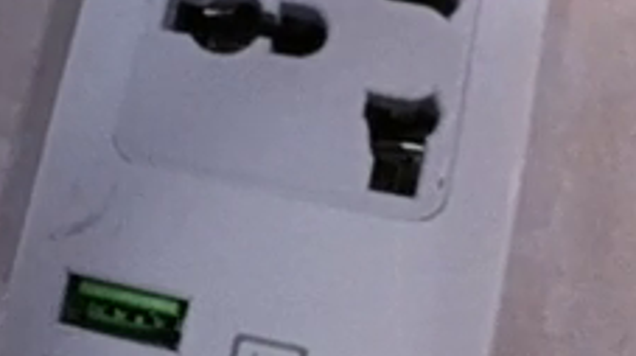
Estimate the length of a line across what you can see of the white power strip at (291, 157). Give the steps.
Actual size ≈ 4.8 cm
Edge pixels: (56, 104), (515, 208)
Size in pixels = √((515 - 56)² + (208 - 104)²) = 471 px
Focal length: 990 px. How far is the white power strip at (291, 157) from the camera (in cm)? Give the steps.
Depth = focal length × actual size / size in pixels = 990 × 4.8 / 471 = 10.1 cm
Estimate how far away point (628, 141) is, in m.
0.12
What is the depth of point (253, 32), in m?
0.10
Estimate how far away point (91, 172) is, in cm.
9.9
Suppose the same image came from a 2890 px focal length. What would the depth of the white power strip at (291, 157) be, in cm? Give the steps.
Depth = focal length × actual size / size in pixels = 2890 × 4.8 / 471 = 29.5 cm
